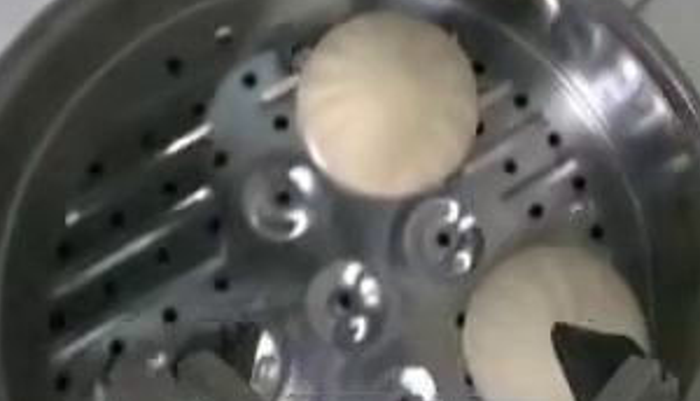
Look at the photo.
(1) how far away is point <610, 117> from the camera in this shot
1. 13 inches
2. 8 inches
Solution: 1. 13 inches
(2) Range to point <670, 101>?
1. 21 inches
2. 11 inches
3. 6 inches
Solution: 2. 11 inches
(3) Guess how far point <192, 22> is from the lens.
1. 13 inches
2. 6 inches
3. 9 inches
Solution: 1. 13 inches
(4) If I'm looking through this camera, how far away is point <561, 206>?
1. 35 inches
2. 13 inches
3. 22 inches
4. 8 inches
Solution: 2. 13 inches
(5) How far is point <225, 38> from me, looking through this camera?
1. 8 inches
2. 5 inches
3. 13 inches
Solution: 3. 13 inches
